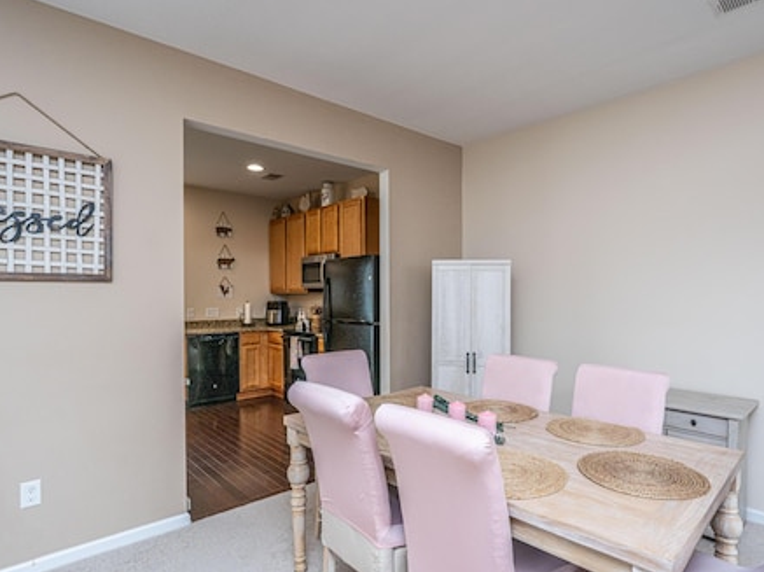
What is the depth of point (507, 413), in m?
2.293
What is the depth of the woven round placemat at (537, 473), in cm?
151.7
